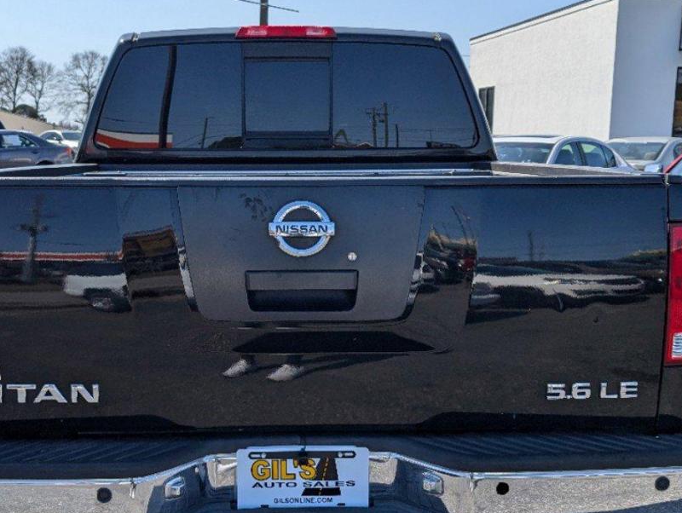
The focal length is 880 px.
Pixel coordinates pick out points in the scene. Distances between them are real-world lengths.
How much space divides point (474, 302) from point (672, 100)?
1082 inches

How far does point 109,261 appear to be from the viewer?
238 centimetres

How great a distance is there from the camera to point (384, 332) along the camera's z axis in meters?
2.44

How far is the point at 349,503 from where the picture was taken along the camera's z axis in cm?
241

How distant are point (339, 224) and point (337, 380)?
1.42 feet

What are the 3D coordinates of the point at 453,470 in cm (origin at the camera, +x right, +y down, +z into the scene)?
(30, 58, 240)

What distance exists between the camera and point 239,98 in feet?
12.2

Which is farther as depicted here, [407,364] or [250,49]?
[250,49]

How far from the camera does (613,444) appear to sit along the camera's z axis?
99.0 inches

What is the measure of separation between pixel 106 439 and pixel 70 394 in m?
0.16

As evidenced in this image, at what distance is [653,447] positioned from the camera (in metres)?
2.51

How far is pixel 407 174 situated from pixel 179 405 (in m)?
0.99

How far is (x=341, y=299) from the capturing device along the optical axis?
2422 millimetres

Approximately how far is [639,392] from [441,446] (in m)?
0.61

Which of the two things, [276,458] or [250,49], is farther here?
[250,49]

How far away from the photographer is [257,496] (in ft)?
7.87

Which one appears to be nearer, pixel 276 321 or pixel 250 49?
pixel 276 321

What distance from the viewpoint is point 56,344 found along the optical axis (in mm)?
2390

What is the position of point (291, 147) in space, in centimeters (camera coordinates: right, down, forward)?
(-21, -46, 372)

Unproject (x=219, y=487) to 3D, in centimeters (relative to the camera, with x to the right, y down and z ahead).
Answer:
(-33, 63, 240)

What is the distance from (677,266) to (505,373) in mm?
574
